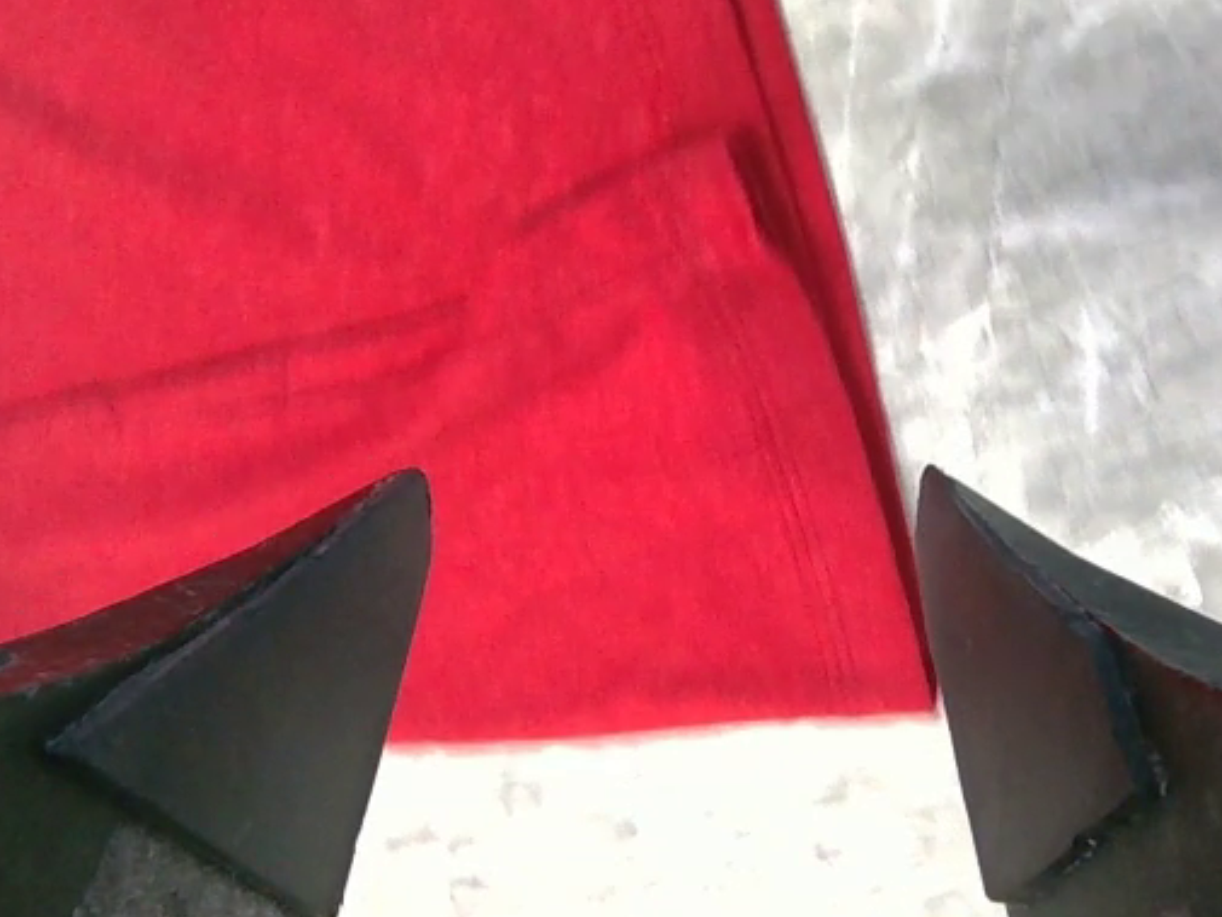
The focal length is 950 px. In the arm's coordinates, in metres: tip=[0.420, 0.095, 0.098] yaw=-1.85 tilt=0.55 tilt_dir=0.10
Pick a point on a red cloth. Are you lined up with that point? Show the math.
Red cloth: pixel (361, 141)
Going straight down, the gripper lands at: (760, 333)
Gap right in the picture ≈ -0.096 m
Gap up in the picture ≈ 0.042 m
Picture right, in the arm's axes = (cos(yaw), sin(yaw)) = (cos(-1.85), sin(-1.85)) = (-0.276, -0.961)
Picture up, in the arm's axes = (-sin(yaw), cos(yaw)) = (0.961, -0.276)
Move = gap right * picture right + gap up * picture up = -0.096 * (-0.276, -0.961) + 0.042 * (0.961, -0.276) = (0.067, 0.081) m
Goal = tip + move = (0.420, 0.095) + (0.067, 0.081) = (0.487, 0.176) m
Distance to move = sqrt(0.067^2 + 0.081^2) = 0.105 m
Lined up (within 0.02 m)? 0.105 >= 0.02, so no
